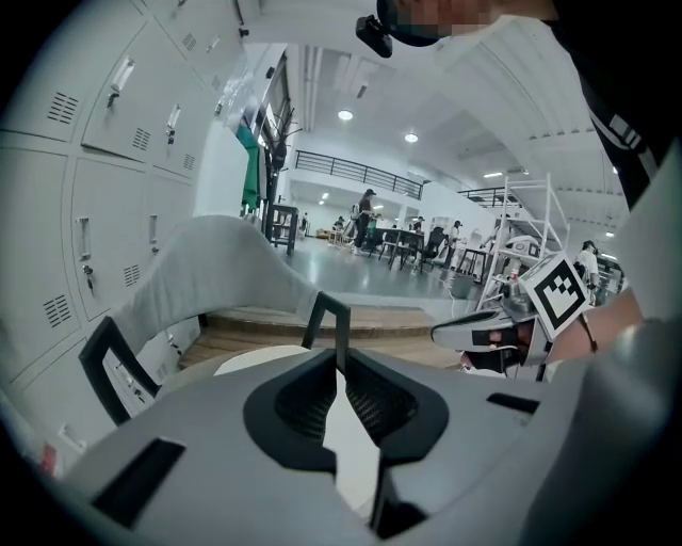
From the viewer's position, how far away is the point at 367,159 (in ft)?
15.613

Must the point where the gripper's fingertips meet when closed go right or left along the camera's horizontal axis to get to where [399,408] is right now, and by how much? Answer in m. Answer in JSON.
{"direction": "right", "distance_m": 0.018}

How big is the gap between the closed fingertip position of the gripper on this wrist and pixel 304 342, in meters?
0.449

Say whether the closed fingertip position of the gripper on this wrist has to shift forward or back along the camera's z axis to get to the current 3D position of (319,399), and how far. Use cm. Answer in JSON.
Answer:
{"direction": "back", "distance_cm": 3.8}

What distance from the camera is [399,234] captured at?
262.3cm

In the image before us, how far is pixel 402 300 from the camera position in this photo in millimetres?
1467

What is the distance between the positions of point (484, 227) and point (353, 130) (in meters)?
5.354

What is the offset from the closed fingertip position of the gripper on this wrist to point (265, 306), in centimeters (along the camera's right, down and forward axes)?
(-24.0, 6.7, 37.4)

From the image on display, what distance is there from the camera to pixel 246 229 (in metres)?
0.443

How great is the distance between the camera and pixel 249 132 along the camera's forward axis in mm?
1211

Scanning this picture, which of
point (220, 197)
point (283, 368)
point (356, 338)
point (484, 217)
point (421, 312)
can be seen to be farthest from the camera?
point (484, 217)

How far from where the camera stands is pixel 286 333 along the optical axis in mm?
961

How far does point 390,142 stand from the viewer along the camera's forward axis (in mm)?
4563

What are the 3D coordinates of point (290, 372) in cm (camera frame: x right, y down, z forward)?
(-2.2, 4.8, 6.6)

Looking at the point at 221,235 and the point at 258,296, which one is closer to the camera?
the point at 221,235

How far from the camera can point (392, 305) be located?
1.459 metres

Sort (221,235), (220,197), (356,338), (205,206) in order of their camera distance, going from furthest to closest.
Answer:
(356,338), (220,197), (205,206), (221,235)

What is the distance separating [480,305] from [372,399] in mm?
2843

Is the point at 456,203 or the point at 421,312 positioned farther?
the point at 456,203

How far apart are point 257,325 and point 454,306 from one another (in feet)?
6.696

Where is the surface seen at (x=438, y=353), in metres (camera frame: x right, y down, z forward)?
(0.738, 0.629, 1.010)

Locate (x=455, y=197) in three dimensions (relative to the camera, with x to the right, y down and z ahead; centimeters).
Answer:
(397.5, -242.1, 456.8)

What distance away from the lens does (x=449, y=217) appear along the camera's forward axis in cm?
473.8

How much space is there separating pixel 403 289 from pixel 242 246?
5.442 ft

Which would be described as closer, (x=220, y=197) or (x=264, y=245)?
(x=264, y=245)

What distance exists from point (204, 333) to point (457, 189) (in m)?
7.847
